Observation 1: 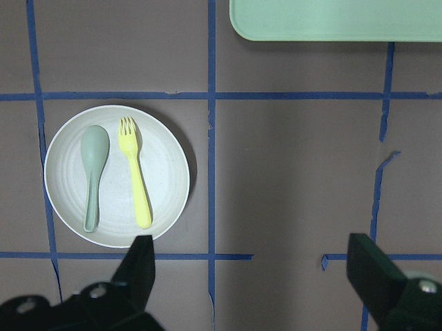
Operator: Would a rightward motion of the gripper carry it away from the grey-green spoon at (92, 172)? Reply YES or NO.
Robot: YES.
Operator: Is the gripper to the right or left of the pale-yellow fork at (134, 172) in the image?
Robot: Right.
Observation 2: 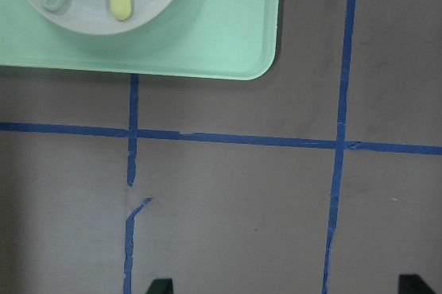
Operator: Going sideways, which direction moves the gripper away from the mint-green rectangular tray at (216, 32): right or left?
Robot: Right.
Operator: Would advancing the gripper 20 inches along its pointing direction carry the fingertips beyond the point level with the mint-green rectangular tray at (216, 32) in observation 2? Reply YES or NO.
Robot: YES.
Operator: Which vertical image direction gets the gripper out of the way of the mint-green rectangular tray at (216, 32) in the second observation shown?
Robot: Down.
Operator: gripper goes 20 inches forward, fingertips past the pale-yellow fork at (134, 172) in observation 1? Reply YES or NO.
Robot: YES.
